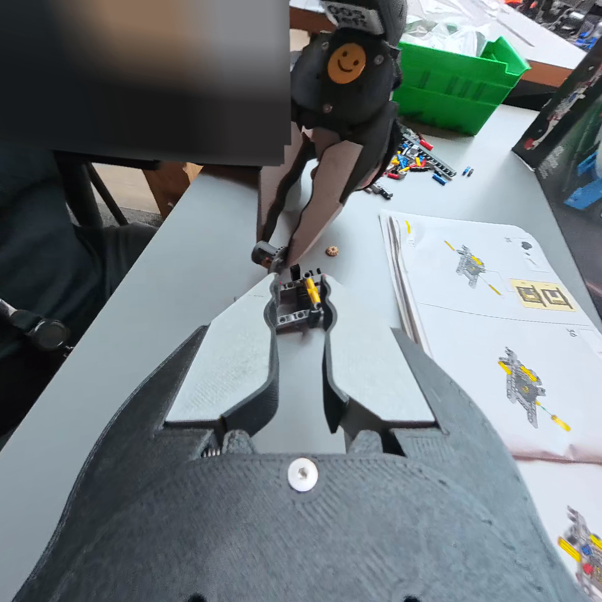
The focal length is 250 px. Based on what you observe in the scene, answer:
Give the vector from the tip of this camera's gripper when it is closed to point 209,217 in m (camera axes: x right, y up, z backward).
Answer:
(-0.104, 0.082, -0.136)

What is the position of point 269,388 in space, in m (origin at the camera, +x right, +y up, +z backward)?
(-0.009, -0.025, -0.072)

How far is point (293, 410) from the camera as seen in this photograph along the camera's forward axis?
0.19 metres

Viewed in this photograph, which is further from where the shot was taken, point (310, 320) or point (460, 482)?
point (310, 320)

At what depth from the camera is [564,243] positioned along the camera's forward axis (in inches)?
13.00

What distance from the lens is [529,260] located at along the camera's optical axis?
0.30m

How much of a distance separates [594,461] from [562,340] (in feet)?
0.33

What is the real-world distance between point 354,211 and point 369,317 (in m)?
0.25

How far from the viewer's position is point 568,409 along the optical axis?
19.8cm

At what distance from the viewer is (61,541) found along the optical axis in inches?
1.74

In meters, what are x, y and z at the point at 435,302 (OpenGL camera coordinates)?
(0.132, -0.001, -0.247)

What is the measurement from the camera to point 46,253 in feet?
0.83

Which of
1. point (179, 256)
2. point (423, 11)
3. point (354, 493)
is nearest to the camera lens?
point (354, 493)

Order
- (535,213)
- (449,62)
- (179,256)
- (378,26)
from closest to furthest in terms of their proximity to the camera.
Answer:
(378,26) < (179,256) < (535,213) < (449,62)

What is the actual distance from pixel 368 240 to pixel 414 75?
352 millimetres

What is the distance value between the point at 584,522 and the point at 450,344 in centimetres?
13.3

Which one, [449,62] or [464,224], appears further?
[449,62]

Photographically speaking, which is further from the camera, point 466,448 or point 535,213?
point 535,213

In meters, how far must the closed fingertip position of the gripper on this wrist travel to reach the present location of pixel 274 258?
0.05

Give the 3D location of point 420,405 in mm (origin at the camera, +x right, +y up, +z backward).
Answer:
(32, -28, -67)

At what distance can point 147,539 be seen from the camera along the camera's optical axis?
0.04 m

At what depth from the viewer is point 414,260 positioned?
0.913 ft

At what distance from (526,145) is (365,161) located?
464 millimetres

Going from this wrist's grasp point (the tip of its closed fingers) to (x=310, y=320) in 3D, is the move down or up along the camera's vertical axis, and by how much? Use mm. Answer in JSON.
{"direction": "down", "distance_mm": 31}

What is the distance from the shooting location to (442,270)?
0.907ft

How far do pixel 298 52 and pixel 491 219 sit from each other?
567 mm

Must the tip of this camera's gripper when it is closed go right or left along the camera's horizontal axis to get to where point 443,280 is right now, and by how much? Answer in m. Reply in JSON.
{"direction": "right", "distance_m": 0.152}
